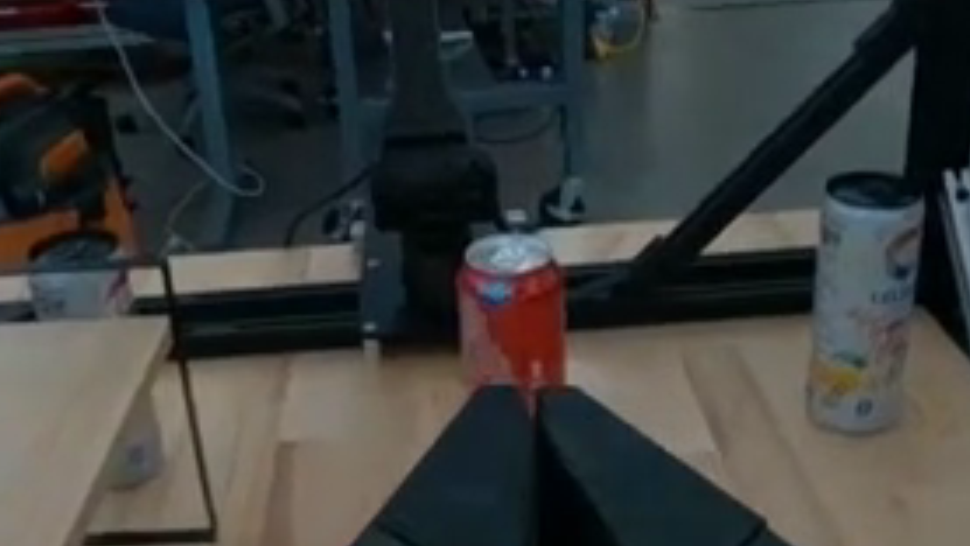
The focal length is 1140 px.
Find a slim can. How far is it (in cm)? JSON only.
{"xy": [873, 208], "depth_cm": 65.1}
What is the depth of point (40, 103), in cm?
246.7
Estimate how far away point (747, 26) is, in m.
4.543
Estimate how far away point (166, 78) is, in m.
3.558
